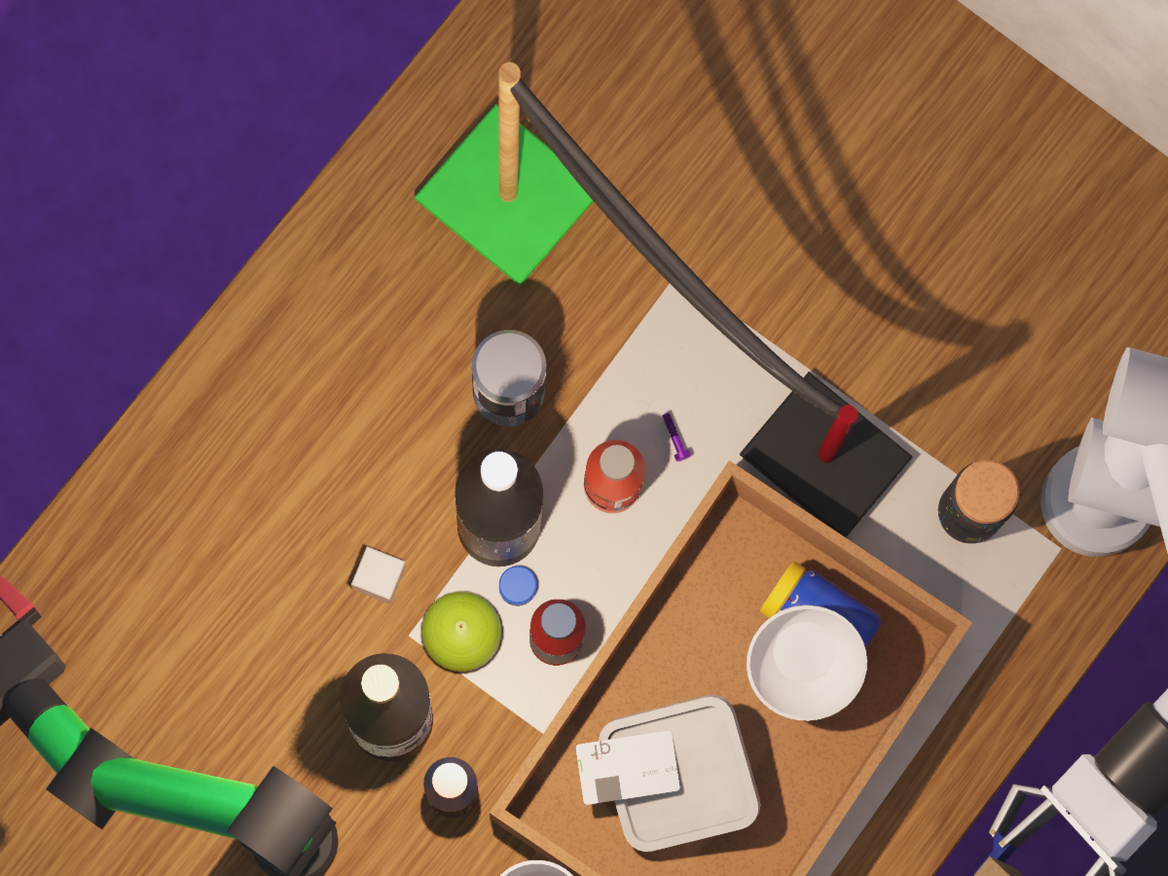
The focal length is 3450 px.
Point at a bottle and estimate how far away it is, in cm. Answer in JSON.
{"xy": [451, 786], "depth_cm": 298.3}
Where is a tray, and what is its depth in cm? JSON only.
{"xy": [702, 774], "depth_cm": 306.1}
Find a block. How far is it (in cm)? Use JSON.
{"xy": [379, 575], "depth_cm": 310.2}
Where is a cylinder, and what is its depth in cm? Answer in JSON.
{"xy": [517, 586], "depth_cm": 311.9}
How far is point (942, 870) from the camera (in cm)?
403.6
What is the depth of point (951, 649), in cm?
306.4
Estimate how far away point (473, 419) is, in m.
3.17
